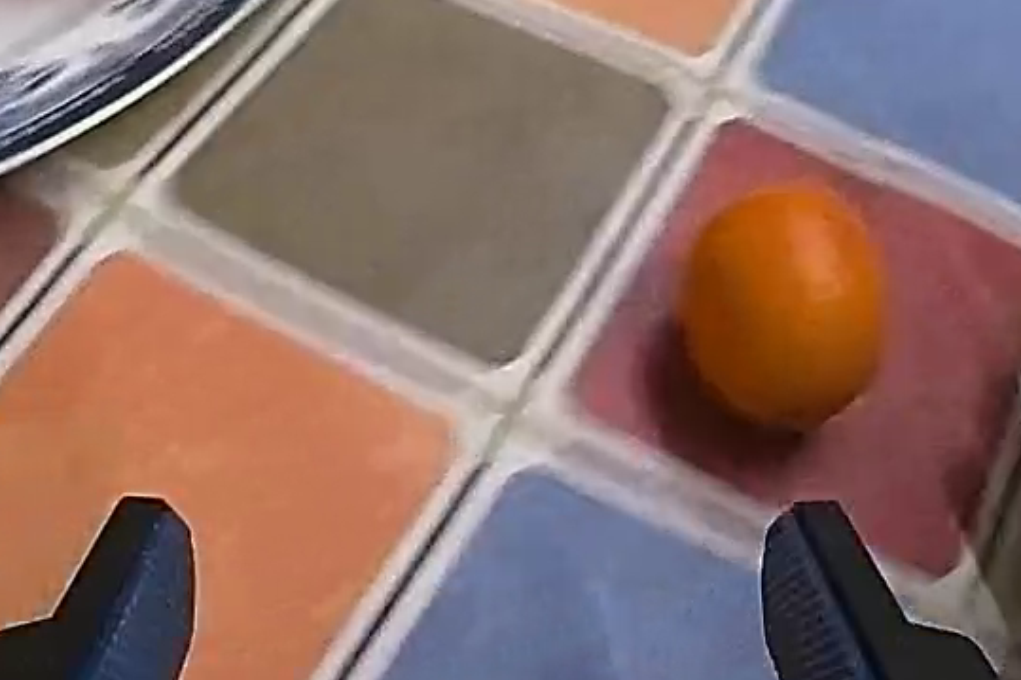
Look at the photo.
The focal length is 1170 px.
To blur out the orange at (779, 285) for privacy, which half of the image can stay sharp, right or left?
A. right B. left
B
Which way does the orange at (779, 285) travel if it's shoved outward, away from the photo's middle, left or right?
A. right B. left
A
